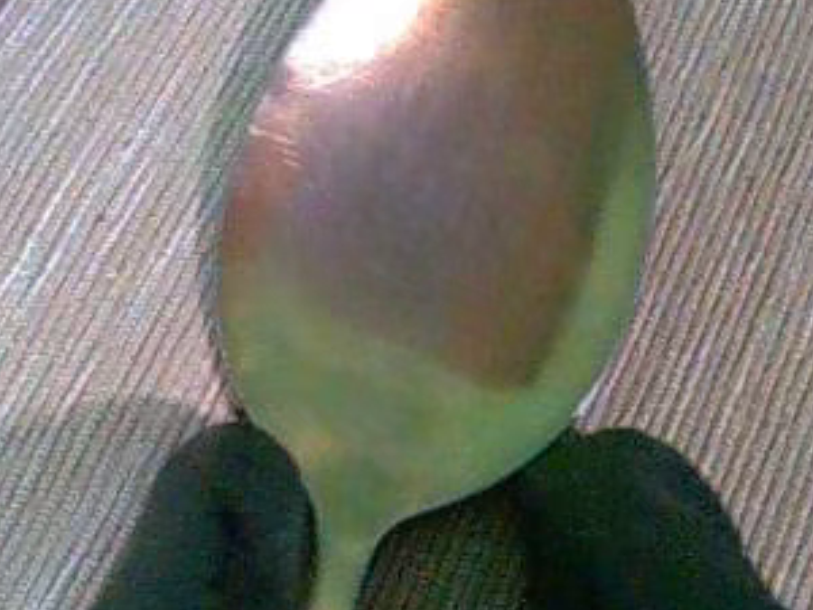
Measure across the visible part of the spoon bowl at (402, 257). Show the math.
True size ≈ 4.1 cm
Edges: (223, 257), (640, 257)
Apparent size = 640 − 223 = 417 px
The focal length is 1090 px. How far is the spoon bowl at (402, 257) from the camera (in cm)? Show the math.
Depth = focal length × true size / apparent size = 1090 × 4.1 / 417 = 10.7 cm
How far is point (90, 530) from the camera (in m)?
0.10
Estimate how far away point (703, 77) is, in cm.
11.1
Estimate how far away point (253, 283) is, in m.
0.11
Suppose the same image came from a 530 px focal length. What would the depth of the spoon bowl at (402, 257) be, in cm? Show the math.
Depth = focal length × true size / apparent size = 530 × 4.1 / 417 = 5.2 cm
